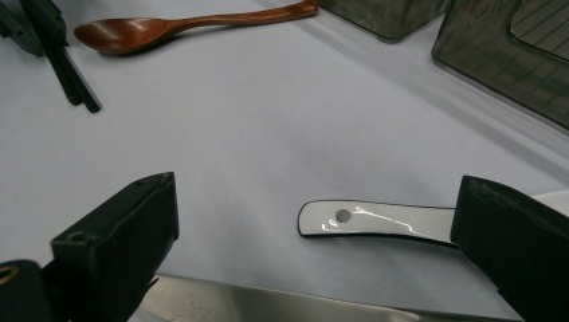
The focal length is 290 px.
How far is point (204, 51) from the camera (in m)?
0.216
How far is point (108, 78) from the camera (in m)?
0.208
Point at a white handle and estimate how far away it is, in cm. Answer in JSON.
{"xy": [376, 222], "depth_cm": 11.6}
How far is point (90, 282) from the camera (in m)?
0.052
